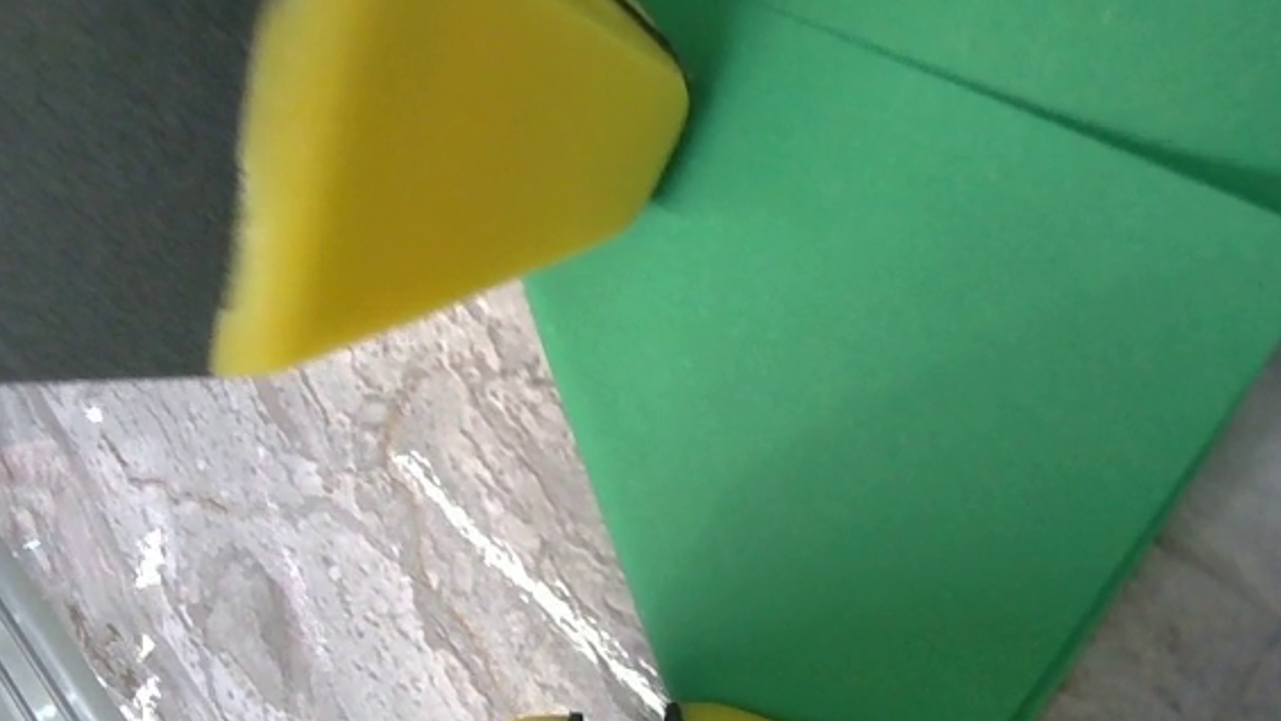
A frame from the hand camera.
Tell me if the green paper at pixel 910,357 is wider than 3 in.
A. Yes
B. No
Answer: B.
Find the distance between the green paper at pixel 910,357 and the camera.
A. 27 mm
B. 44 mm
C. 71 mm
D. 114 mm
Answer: C.
